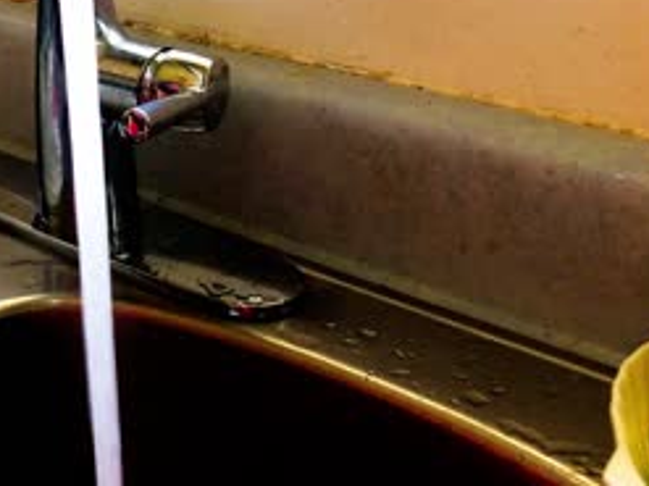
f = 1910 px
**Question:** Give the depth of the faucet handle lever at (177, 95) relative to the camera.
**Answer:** 35.6 inches

